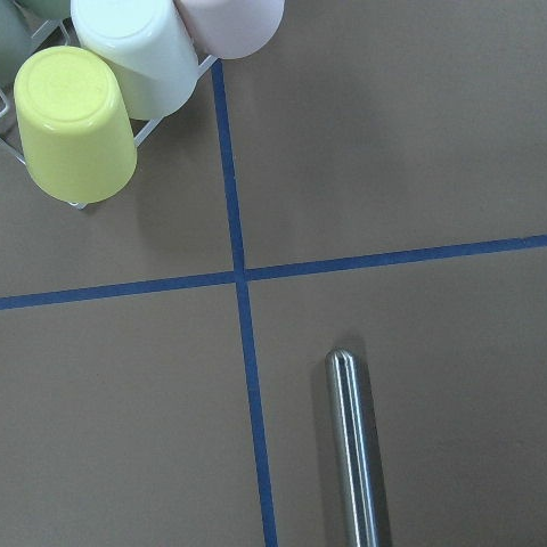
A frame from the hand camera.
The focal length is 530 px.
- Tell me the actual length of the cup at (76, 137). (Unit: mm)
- About 97 millimetres
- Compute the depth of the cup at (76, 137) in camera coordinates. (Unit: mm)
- About 300 millimetres
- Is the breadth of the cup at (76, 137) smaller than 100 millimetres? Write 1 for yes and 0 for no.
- 1
